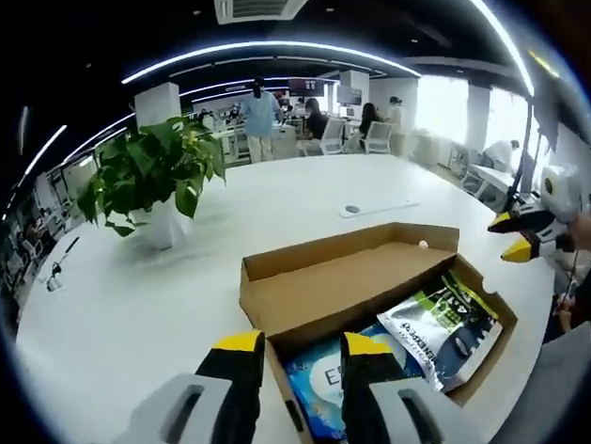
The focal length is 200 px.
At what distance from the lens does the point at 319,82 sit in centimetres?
260.2

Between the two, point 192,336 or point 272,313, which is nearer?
point 272,313

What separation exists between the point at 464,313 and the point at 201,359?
1.167 ft

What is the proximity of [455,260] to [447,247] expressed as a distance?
0.027 metres

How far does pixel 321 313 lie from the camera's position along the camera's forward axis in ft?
0.557

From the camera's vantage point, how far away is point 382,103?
4628 millimetres

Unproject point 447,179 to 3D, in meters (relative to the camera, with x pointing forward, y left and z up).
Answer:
(3.018, -2.986, 0.943)

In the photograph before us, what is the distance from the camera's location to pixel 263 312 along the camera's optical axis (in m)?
0.194

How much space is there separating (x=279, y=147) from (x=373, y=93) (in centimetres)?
430.3

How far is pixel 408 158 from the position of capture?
3.588 metres

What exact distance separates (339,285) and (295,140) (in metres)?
2.956

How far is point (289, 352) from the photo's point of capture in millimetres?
173

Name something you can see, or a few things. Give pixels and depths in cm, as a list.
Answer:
- slick green-and-white pouch [442, 321]: 16.4 cm
- white pot [163, 226]: 37.4 cm
- blue pouch [325, 381]: 15.1 cm

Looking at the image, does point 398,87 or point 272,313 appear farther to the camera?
point 398,87

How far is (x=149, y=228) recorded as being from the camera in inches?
14.14

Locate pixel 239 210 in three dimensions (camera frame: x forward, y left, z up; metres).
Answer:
(0.537, 0.157, 0.034)

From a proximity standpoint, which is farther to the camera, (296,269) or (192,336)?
(296,269)

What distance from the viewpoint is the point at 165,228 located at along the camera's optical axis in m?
0.379
